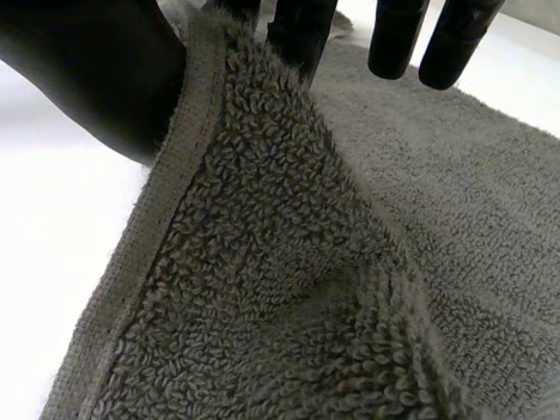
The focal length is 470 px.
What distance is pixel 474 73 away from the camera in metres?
0.447

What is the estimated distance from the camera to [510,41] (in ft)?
1.976

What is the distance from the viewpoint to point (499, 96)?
409mm

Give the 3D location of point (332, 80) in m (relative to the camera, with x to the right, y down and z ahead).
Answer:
(0.034, -0.085, 0.314)

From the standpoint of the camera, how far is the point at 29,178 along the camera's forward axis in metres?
0.191

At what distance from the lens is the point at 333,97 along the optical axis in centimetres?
29.1

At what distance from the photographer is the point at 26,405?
129 millimetres

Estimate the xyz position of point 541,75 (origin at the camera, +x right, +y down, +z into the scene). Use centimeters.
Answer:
(26.4, -13.6, 49.4)

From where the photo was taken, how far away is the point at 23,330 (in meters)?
0.144

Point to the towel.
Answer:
[286,322]

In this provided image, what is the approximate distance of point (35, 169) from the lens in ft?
0.644

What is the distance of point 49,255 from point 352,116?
18.2 cm
